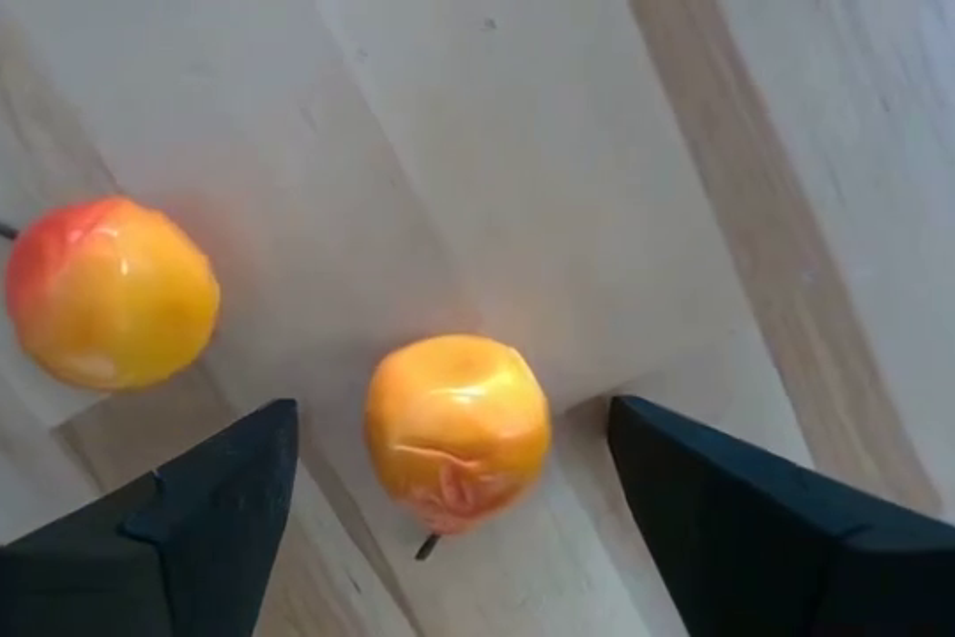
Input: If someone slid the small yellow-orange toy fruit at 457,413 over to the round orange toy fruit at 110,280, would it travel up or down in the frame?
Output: up
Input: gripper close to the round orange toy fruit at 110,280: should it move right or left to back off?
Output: right
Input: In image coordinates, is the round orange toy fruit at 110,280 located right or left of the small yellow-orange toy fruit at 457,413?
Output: left
